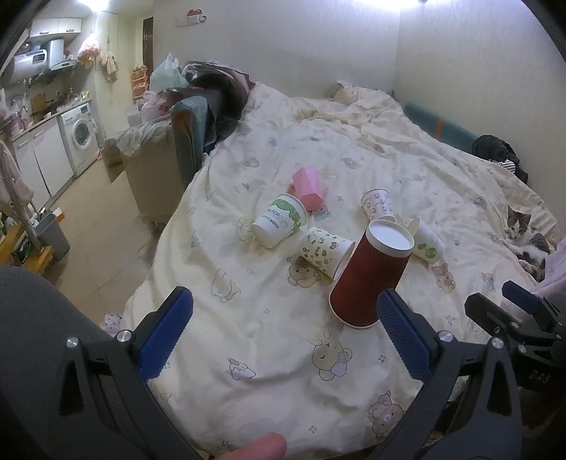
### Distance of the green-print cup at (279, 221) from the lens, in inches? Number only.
14.2

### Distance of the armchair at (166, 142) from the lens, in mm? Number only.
700

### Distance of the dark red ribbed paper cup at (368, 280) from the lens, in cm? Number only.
23.1

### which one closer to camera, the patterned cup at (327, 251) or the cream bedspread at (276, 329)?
cream bedspread

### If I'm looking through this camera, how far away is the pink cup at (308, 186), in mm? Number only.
464

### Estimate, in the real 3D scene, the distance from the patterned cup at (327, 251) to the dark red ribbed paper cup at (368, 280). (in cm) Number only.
9.3

